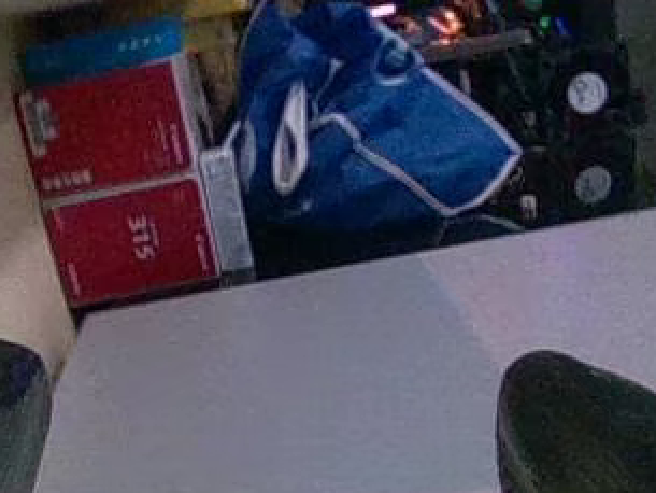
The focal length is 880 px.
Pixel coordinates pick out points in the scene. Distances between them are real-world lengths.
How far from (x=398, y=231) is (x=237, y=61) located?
23.1 centimetres

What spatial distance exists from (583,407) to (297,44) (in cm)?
77.4

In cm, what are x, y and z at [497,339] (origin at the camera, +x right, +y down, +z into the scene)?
(10.3, 5.8, 55.5)

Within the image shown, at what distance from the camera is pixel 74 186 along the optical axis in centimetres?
76.5

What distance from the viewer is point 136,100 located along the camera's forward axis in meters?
0.758

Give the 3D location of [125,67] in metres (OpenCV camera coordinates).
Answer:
(-0.176, -0.155, 0.755)

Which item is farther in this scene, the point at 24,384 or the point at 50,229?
the point at 50,229

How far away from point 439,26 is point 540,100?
0.621 feet

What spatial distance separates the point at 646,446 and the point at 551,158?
995 millimetres

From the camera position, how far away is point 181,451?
1.555 feet

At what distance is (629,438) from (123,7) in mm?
827

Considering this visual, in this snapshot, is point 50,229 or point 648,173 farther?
point 648,173

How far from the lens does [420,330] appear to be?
59.3 cm

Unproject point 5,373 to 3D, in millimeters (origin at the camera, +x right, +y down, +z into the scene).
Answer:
(-32, 13, 84)

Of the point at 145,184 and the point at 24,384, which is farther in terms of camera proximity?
the point at 145,184

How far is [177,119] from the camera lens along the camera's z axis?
76.6 centimetres

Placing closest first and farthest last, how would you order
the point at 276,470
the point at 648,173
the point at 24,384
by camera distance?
the point at 24,384
the point at 276,470
the point at 648,173

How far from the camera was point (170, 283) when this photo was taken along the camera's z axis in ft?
2.599

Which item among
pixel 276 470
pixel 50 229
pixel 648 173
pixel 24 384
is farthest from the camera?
pixel 648 173

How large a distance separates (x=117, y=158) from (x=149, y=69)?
8.1 centimetres

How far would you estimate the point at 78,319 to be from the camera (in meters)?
0.790

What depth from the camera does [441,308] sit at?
0.624 m

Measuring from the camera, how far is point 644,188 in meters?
1.074
